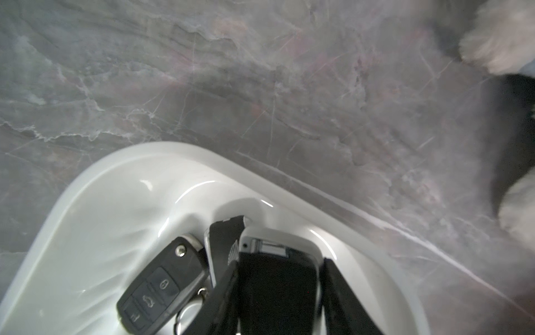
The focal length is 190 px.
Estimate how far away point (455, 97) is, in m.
0.143
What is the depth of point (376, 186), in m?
0.140
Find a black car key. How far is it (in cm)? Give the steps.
Location: (160, 291)
Edge pixels: (145, 268), (183, 306)
Apparent size = sqrt((183 - 145)^2 + (306 - 268)^2) = 54 px
Physical size: about 3.6 cm
Distance = focal length * physical size / apparent size = 190 * 3.6 / 54 = 12.7 cm
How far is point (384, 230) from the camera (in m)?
0.139
